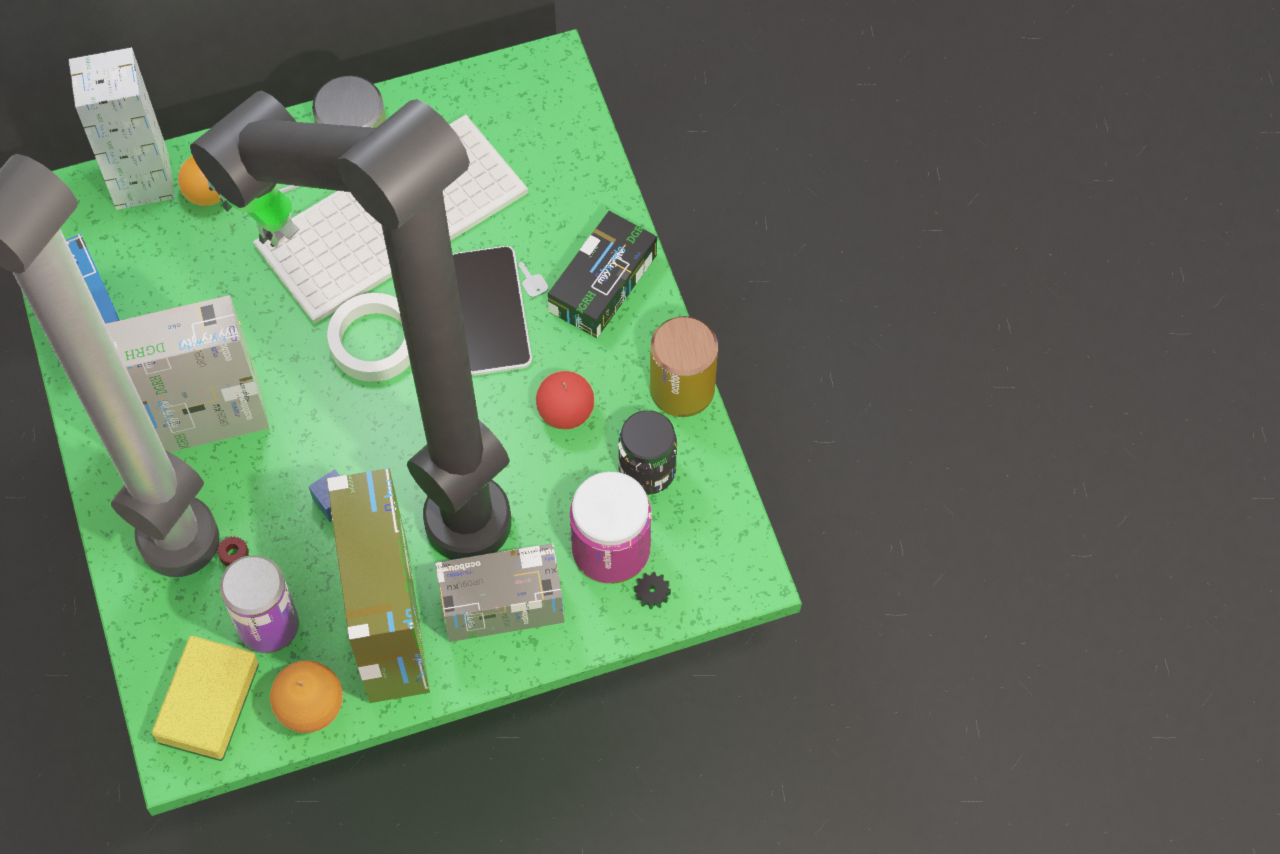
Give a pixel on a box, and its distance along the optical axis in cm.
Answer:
[122, 128], 246.5 cm

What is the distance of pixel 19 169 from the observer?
1794 millimetres

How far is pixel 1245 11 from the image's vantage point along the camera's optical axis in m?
3.564

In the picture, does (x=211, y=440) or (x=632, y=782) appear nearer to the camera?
(x=211, y=440)

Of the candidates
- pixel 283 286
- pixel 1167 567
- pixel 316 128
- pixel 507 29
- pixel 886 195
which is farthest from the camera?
pixel 886 195

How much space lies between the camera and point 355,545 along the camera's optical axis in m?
2.204

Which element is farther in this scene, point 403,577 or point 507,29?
point 507,29

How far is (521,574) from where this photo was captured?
7.607 feet

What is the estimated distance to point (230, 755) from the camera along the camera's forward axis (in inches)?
90.94

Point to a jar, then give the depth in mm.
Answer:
(610, 527), 2297 mm

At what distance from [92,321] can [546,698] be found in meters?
1.241

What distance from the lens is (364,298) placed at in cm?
252.4

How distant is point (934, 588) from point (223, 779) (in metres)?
1.193

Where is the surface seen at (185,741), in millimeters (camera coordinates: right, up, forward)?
(-471, -326, 2281)

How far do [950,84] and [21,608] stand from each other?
163.2cm

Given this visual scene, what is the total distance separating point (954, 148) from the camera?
3.447 m

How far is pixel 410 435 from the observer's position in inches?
97.42

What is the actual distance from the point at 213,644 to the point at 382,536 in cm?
25.7

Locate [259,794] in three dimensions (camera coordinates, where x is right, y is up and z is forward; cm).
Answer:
(-51.6, -49.9, 298.6)
